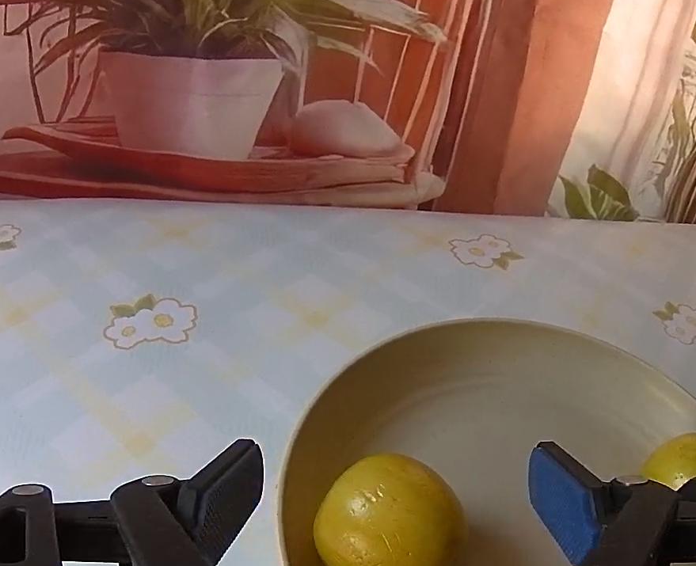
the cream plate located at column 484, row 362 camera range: 10in
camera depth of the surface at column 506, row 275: 13in
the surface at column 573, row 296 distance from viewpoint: 13in
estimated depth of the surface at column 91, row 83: 16in
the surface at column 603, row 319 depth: 13in
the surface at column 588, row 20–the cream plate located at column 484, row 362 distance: 13in
